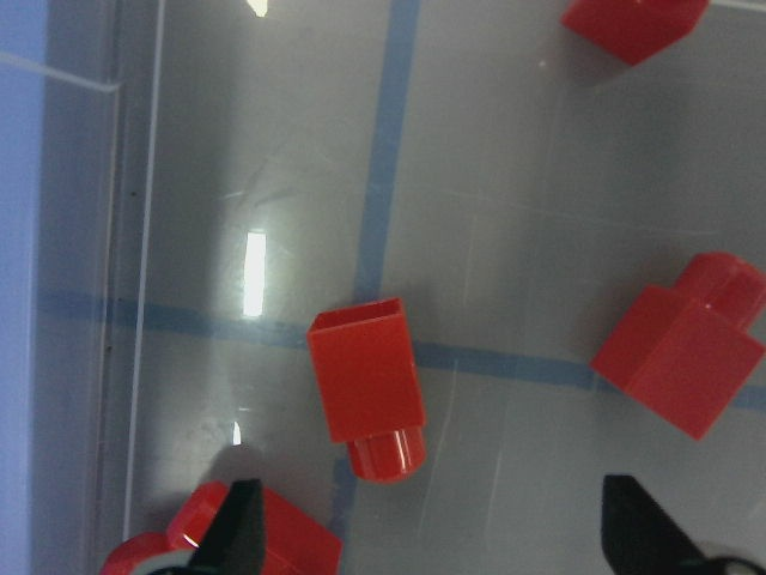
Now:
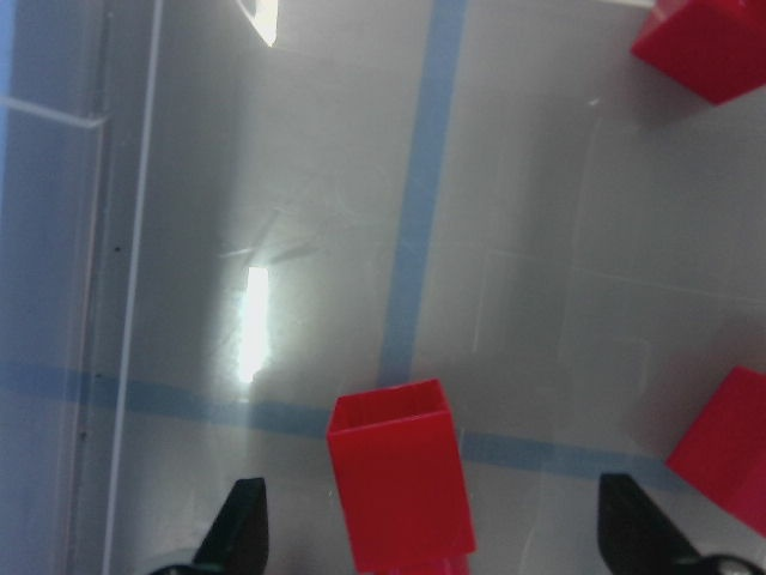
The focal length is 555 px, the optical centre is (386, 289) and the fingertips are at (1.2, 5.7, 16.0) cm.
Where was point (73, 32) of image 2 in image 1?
[92, 11]
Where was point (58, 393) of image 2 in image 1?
[87, 315]
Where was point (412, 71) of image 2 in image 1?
[377, 37]
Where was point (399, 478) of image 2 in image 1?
[363, 367]
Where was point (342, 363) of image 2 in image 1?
[323, 287]
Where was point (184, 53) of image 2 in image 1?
[186, 25]
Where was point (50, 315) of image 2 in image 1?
[81, 250]
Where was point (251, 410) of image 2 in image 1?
[248, 326]
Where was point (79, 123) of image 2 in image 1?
[100, 88]
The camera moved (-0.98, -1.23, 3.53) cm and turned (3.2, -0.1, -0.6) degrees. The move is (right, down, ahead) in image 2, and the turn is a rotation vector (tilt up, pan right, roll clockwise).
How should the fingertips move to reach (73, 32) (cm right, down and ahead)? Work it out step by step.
Same point in image 1: (92, 11)
Lens distortion: small
With the camera's turn undone = (92, 11) rotated by (-3.2, 0.1, 0.6) degrees = (104, 46)
Shift in x = 104 - 73 = 31 px
Pixels from centre = 104 - 386 = -282 px
Depth = (focal length · move right - pixels from centre · move ahead) / shift = (555 · (-0.98) - (-282) · 3.53) / 31 = (-543.9 - (-995.46)) / 31 = 451.56 / 31 = 14.6 cm
Right of the camera = (x - centre x) · depth / focal length = (73 - 386) · 14.6 / 555 = -8.2 cm
Down from the camera = (y - centre y) · depth / focal length = (32 - 289) · 14.6 / 555 = -6.8 cm
Offset = (right, down, depth) - fingertips = (-8.2, -6.8, 14.6) - (1.2, 5.7, 16.0) = (-9.4, -12.5, -1.4) cm
Between the fingers? no
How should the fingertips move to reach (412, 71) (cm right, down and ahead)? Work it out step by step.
Same point in image 1: (377, 37)
Lens distortion: small
With the camera's turn undone = (377, 37) rotated by (-3.2, 0.1, 0.6) degrees = (381, 73)
Shift in x = 381 - 412 = -31 px
Pixels from centre = 381 - 386 = -5 px
Depth = (focal length · move right - pixels from centre · move ahead) / shift = (555 · (-0.98) - (-5) · 3.53) / (-31) = (-543.9 - (-17.65)) / (-31) = -526.25 / (-31) = 17.0 cm
Right of the camera = (x - centre x) · depth / focal length = (412 - 386) · 17.0 / 555 = 0.8 cm
Down from the camera = (y - centre y) · depth / focal length = (71 - 289) · 17.0 / 555 = -6.7 cm
Offset = (right, down, depth) - fingertips = (0.8, -6.7, 17.0) - (1.2, 5.7, 16.0) = (-0.4, -12.4, 1.0) cm
Between the fingers? no
